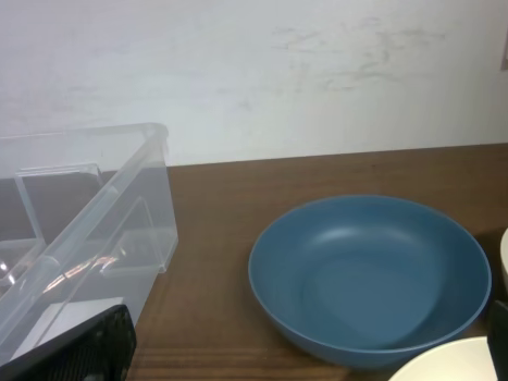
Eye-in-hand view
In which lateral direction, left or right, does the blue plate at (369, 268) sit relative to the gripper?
right
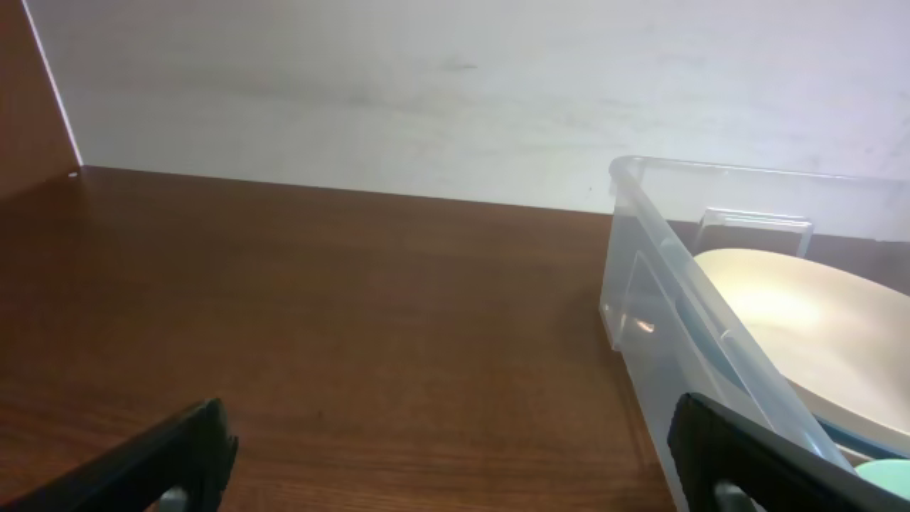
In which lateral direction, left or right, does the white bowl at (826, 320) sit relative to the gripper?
right
